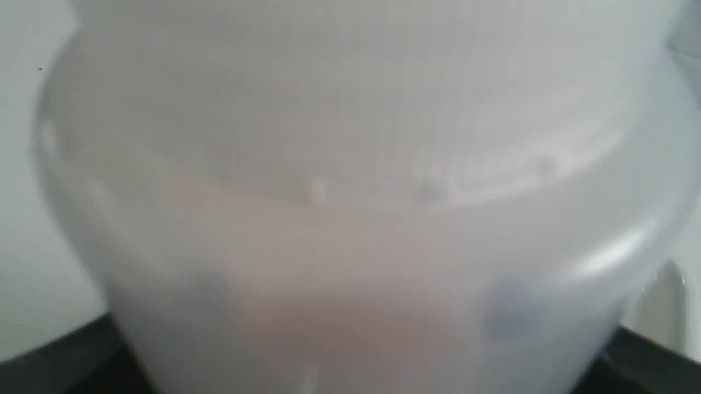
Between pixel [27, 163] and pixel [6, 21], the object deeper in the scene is pixel [6, 21].
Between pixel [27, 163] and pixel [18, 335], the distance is 10 cm.
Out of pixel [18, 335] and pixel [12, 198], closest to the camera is pixel [18, 335].
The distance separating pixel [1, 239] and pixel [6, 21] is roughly 19 cm.
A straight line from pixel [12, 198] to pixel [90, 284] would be 7 cm long.
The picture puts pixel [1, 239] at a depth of 21 cm.
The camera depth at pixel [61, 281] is 20 cm.
